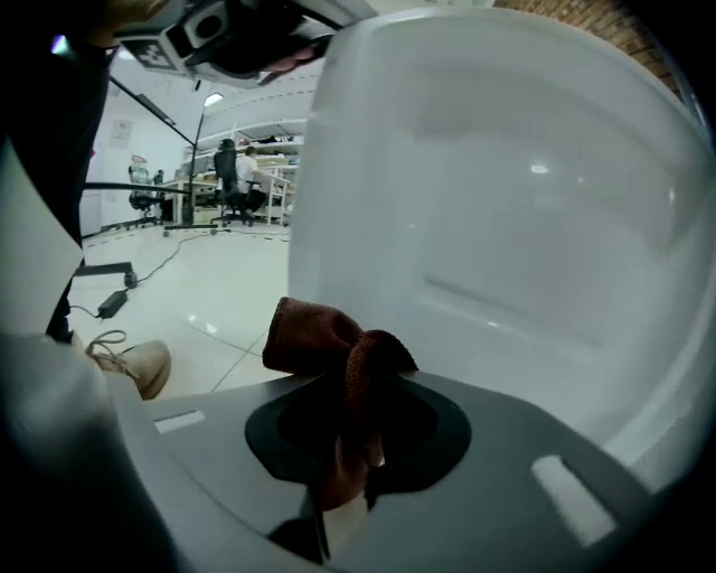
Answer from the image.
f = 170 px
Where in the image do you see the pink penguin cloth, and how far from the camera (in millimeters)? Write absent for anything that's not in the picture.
absent
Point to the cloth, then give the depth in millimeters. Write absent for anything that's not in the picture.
column 335, row 347, 96 mm
